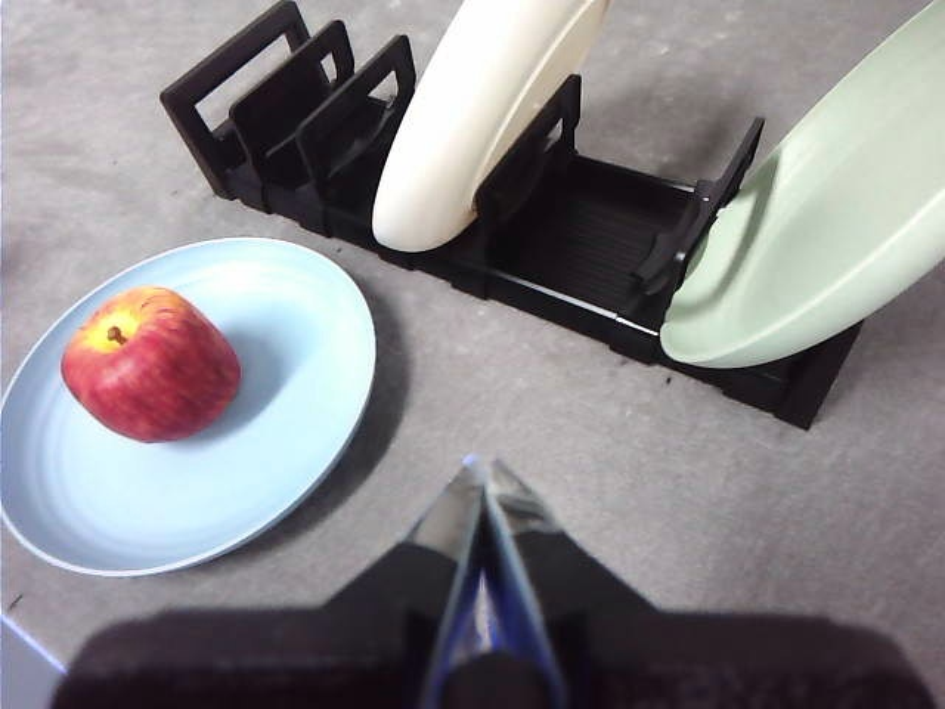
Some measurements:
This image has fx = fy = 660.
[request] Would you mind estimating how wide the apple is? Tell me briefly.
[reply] Best guess: 7.3 centimeters.
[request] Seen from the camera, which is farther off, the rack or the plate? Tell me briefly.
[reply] It would be the rack.
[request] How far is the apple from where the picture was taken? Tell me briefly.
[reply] I'd say 29.9 centimeters.
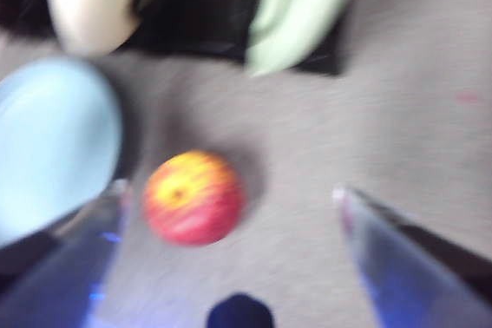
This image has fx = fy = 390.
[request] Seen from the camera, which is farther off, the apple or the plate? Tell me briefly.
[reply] It would be the plate.
